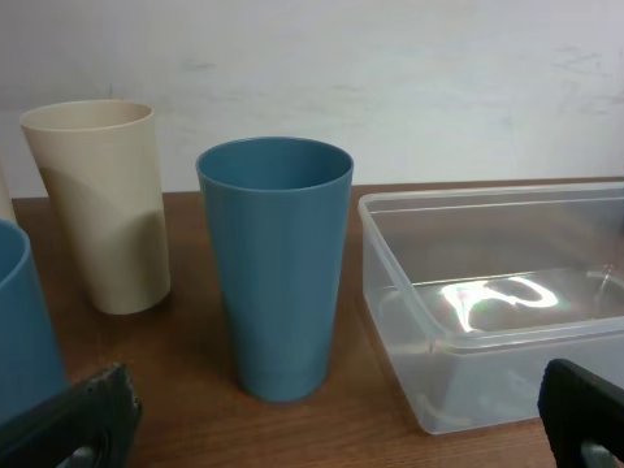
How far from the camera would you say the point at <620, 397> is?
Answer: 6.9 centimeters from the camera.
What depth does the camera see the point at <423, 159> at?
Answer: Close to 64.5 centimeters.
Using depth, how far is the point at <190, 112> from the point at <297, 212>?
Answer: The distance is about 40.6 centimeters.
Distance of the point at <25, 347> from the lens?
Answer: That's 15.0 centimeters.
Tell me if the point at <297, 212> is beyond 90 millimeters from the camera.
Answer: yes
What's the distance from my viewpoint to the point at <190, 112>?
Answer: I'd say 56.2 centimeters.
